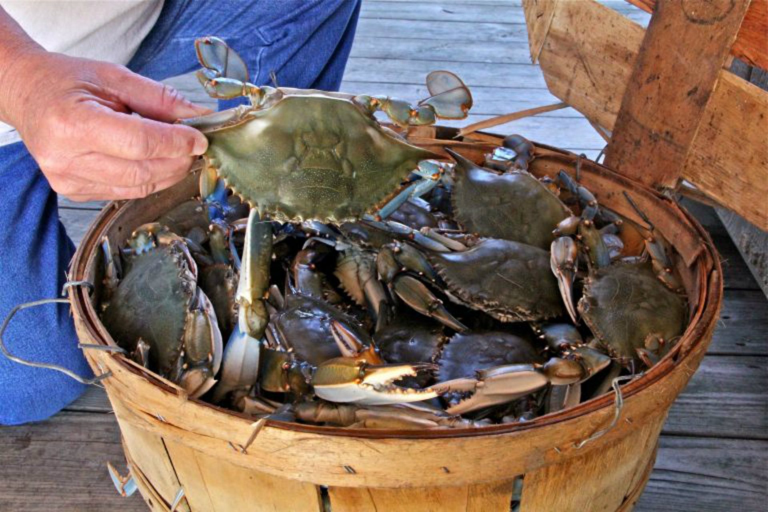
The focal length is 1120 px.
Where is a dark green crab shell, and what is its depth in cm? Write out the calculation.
Pixel: (312, 159)
Edge pixels: (206, 154), (436, 157)
Apparent size = √((436 − 206)² + (157 − 154)²) = 230 px
Real size ≈ 14.7 cm
Distance = focal length × real size ÷ apparent size = 1120 × 14.7 ÷ 230 = 71.6 cm
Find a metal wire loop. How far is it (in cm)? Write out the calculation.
Pixel: (616, 411)
Edge pixels: (577, 449), (637, 373)
Apparent size = √((637 − 577)² + (449 − 373)²) = 97 px
Real size ≈ 5.9 cm
Distance = focal length × real size ÷ apparent size = 1120 × 5.9 ÷ 97 = 68.1 cm
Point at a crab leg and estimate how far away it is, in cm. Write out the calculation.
Pixel: (520, 381)
Edge pixels: (440, 393), (609, 358)
Apparent size = √((609 − 440)² + (393 − 358)²) = 173 px
Real size ≈ 11.3 cm
Distance = focal length × real size ÷ apparent size = 1120 × 11.3 ÷ 173 = 73.2 cm
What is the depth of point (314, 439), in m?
0.660
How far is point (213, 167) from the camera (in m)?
0.730
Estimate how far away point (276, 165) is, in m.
0.714
